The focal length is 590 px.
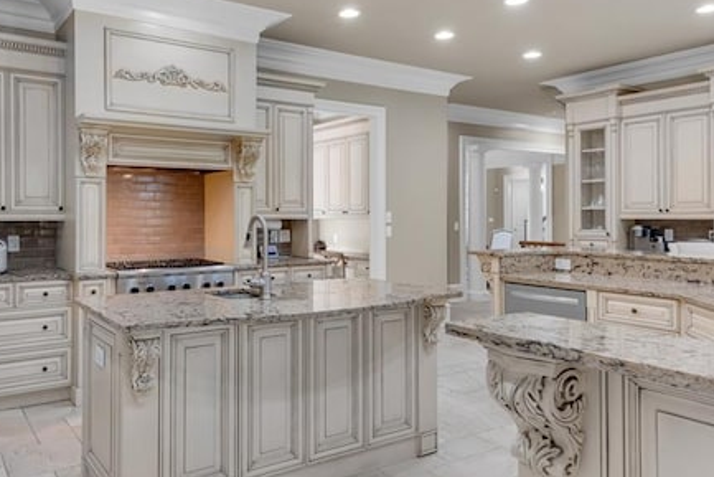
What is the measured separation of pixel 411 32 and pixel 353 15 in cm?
67

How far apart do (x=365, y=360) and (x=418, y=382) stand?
1.33 ft

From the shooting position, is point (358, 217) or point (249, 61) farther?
point (358, 217)

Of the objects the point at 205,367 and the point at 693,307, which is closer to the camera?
the point at 205,367

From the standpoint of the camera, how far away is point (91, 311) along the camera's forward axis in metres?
2.52

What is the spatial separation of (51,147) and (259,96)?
1735 mm

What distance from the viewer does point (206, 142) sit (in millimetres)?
4470

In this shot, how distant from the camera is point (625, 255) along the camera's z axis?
4037 mm

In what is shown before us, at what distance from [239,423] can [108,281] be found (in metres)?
1.80

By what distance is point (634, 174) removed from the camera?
247 inches

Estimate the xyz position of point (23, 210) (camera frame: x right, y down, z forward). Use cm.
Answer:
(-234, -19, 392)

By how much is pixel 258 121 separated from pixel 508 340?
378 centimetres

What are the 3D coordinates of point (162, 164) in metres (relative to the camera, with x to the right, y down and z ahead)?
(-1.45, -0.55, 4.25)

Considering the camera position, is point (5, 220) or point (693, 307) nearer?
point (693, 307)

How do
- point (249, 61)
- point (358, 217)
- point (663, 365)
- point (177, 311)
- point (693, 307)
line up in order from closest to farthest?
1. point (663, 365)
2. point (177, 311)
3. point (693, 307)
4. point (249, 61)
5. point (358, 217)

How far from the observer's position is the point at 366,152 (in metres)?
6.31

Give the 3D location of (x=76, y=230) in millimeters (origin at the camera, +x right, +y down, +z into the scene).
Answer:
(-1894, -53, 3826)

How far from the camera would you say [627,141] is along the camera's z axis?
6.30 metres

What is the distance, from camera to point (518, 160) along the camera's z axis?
9.84m

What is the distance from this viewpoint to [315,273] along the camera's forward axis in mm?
5157

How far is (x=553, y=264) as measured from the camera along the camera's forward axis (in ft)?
14.7

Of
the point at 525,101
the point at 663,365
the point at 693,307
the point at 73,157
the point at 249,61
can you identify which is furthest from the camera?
the point at 525,101

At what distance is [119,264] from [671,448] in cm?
386
